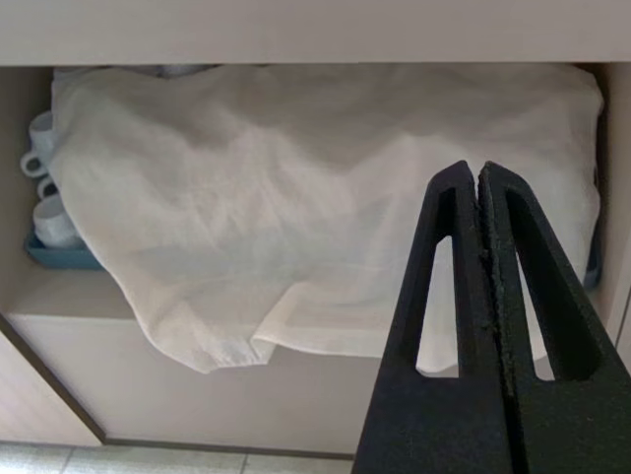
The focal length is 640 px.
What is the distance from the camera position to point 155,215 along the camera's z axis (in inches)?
34.53

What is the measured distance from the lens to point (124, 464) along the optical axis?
1214 mm

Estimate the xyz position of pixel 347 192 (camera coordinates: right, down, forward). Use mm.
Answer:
(40, -53, 773)

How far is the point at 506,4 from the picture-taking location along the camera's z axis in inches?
18.24

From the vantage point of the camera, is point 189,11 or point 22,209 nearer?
point 189,11

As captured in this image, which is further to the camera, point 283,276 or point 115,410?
point 115,410

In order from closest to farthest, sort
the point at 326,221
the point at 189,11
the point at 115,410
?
the point at 189,11 → the point at 326,221 → the point at 115,410

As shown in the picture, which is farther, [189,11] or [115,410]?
[115,410]

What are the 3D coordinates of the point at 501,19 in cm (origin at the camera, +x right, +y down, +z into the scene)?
(14.2, -16.7, 47.4)

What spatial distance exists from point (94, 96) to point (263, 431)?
57.4cm

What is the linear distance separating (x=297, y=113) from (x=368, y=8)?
30.7cm

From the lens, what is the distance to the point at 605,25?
0.457 meters

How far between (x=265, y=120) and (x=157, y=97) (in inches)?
7.12

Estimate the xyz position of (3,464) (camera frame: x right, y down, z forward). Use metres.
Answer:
(-0.543, 0.402, 1.263)

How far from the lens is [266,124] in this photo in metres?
0.792

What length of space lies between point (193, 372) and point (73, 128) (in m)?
0.374

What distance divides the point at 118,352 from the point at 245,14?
1.996ft

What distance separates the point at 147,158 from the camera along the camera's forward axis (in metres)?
0.869

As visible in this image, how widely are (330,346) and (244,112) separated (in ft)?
1.016

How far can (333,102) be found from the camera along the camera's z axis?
2.609 ft

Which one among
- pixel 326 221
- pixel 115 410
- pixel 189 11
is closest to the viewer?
pixel 189 11

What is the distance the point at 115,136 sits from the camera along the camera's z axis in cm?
88.3

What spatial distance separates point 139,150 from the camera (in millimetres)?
872
